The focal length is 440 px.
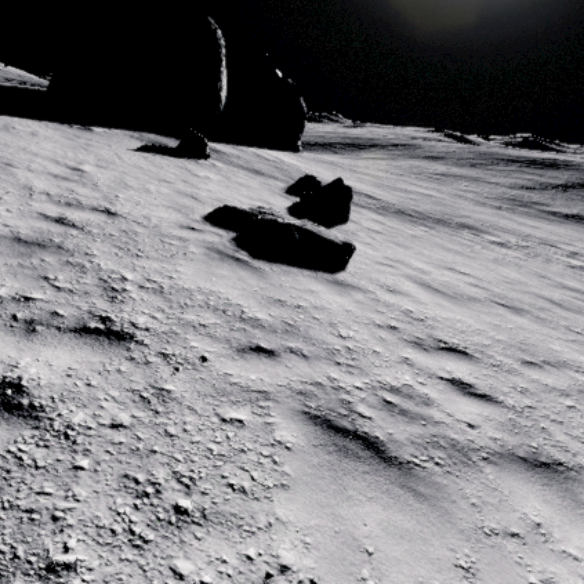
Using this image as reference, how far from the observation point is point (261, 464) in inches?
122

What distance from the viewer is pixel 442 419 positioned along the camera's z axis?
4.16 m

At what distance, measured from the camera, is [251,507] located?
277 cm

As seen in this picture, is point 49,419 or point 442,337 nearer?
point 49,419

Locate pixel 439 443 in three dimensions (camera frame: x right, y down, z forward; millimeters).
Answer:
(1267, 1270, 3780)

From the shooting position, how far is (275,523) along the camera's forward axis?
2.70 meters

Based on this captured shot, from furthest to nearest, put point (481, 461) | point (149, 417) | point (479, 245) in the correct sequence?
point (479, 245), point (481, 461), point (149, 417)

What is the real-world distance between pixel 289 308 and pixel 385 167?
1611 inches

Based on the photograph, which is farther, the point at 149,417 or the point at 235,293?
the point at 235,293

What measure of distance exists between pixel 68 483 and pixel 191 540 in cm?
74

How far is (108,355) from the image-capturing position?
385 centimetres

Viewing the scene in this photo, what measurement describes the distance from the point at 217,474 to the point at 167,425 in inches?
20.9

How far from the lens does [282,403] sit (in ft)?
12.4

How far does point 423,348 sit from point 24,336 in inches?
166

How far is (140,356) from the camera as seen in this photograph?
3.93 m

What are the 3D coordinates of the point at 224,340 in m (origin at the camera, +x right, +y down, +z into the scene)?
(-0.63, 0.45, 4.53)

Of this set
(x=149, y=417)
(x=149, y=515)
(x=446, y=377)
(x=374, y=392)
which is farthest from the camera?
(x=446, y=377)

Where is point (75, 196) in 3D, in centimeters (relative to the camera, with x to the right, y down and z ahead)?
(-370, -170, 802)

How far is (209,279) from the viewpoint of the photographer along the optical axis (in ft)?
19.5

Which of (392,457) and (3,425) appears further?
(392,457)

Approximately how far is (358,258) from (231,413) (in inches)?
254

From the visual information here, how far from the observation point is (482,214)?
84.2ft

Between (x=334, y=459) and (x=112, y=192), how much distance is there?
7506mm
